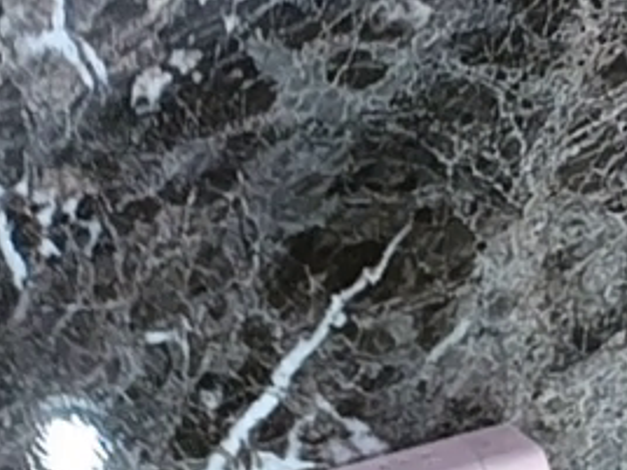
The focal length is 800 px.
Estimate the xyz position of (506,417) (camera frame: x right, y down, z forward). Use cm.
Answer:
(6.0, 5.8, 24.4)

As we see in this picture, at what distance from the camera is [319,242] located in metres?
0.255

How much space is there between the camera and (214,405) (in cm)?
25.2

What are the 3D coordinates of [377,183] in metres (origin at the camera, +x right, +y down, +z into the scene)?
(0.021, -0.016, 0.256)

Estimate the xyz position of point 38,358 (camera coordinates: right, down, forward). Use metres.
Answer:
(-0.093, 0.041, 0.259)

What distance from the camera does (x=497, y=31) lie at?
0.849 ft

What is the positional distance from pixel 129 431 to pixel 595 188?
0.171m

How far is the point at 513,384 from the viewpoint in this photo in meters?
0.245

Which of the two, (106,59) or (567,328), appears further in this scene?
(106,59)

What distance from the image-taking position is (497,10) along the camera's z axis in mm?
260

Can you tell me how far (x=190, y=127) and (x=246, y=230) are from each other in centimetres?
3.9

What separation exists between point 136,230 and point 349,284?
72 mm

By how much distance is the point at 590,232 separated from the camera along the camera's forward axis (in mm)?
248

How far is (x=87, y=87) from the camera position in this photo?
0.881 feet

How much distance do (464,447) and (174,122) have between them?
0.457ft

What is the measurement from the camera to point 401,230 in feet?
0.832

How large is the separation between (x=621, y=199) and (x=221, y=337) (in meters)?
0.137

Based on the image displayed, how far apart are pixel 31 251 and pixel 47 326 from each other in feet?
0.084

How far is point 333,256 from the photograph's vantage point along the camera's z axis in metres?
0.254
